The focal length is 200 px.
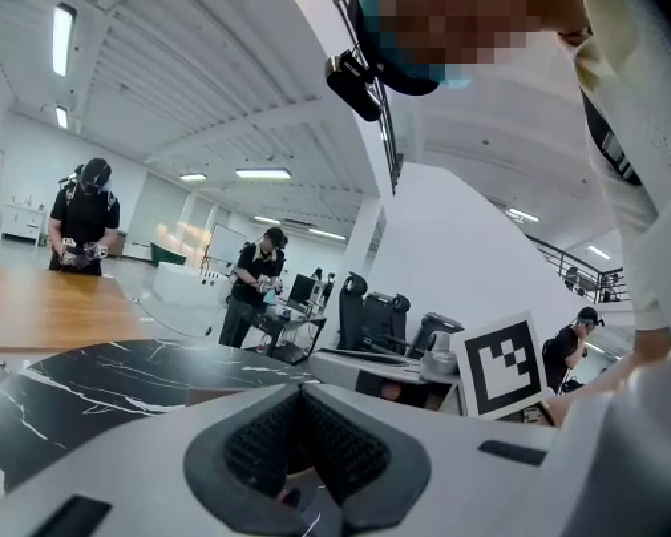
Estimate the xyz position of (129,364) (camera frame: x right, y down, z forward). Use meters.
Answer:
(-0.440, 0.204, 0.266)

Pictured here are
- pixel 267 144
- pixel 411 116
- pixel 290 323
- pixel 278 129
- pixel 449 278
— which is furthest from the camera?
pixel 411 116

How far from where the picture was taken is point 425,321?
111.47 inches

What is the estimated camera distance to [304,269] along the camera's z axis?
6447 millimetres

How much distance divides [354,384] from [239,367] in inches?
18.11

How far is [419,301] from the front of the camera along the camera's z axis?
3686mm

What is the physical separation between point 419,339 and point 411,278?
1.284m

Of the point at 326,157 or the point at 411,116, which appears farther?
the point at 411,116

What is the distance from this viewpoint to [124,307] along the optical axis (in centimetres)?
80.8

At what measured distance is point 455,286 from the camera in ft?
11.752

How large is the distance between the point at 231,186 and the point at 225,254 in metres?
1.948

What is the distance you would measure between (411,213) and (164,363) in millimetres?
4321

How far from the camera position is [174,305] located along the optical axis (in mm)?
2952

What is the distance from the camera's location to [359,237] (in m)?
3.107

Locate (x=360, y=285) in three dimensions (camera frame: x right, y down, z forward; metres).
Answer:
(0.212, 0.137, 1.684)

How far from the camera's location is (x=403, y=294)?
12.381 feet

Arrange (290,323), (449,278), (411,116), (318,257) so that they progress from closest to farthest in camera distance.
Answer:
(290,323) < (449,278) < (411,116) < (318,257)

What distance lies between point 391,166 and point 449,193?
128.1cm

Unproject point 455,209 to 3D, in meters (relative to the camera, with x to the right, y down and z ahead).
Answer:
(2.373, -1.182, 3.767)

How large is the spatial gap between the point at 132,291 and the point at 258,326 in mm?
3122

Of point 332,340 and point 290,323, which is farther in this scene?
point 332,340

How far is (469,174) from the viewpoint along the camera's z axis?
626.2cm

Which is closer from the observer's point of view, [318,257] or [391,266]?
[391,266]
